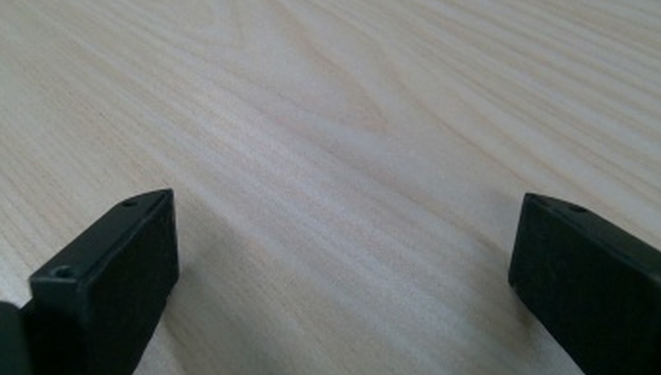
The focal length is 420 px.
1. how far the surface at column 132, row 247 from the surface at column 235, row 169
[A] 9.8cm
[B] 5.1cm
[B] 5.1cm
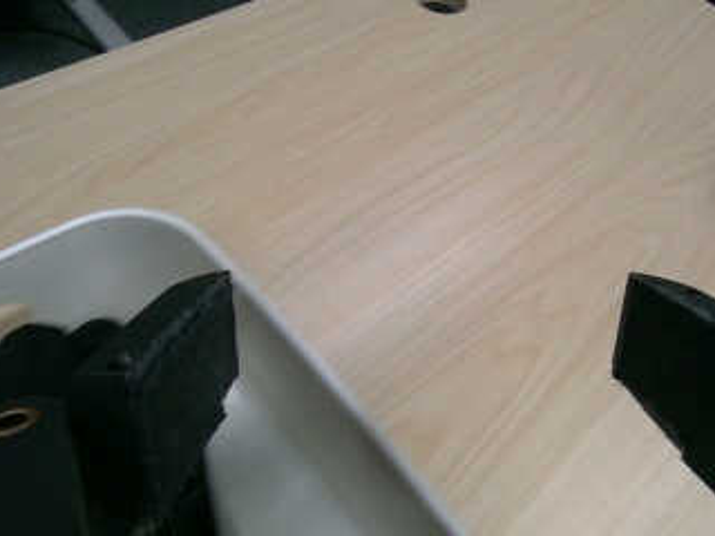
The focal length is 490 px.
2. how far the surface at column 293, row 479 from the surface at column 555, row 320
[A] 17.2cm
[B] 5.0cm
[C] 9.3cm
[A] 17.2cm
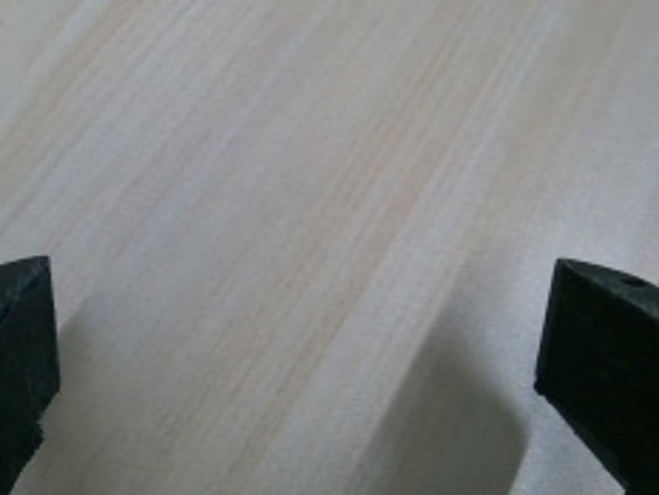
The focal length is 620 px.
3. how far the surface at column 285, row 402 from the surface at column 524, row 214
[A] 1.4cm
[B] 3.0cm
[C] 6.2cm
[C] 6.2cm
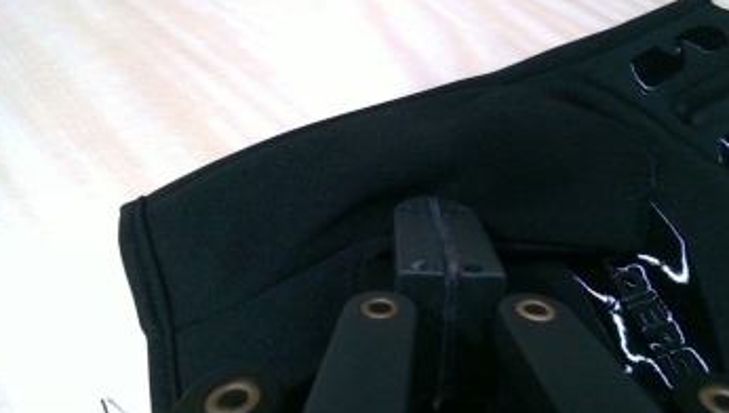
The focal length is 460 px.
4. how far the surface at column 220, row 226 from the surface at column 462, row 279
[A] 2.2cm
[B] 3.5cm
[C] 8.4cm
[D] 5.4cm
[D] 5.4cm
